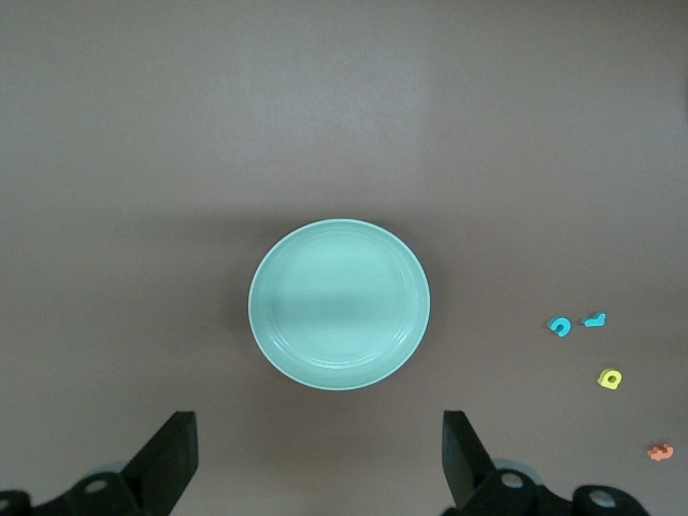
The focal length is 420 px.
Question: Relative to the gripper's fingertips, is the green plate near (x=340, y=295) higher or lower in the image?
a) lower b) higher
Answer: b) higher

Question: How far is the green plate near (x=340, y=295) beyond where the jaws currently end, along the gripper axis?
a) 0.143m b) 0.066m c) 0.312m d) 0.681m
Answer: c) 0.312m

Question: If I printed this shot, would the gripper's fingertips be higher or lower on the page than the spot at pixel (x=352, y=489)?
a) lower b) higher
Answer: b) higher

